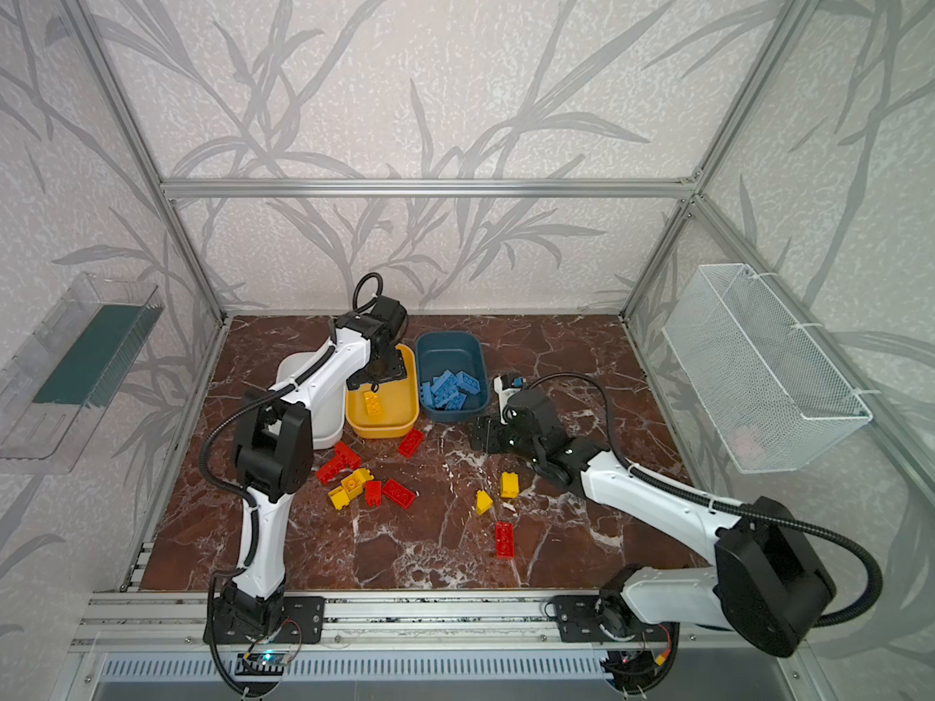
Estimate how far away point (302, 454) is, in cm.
54.6
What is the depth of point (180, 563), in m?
0.819
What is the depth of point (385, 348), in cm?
74.3
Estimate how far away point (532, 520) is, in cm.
86.7
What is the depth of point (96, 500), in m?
0.796
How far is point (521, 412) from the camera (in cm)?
66.6
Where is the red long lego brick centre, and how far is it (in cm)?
(393, 489), 88.9 cm
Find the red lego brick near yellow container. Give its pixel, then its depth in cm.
(415, 437), 96.1 cm
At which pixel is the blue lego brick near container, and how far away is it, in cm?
(463, 380), 101.6 cm
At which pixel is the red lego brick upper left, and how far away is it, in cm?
(345, 458), 91.9 cm
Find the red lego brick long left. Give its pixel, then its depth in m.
(328, 472), 0.903 m
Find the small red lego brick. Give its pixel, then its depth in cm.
(374, 492), 87.6 cm
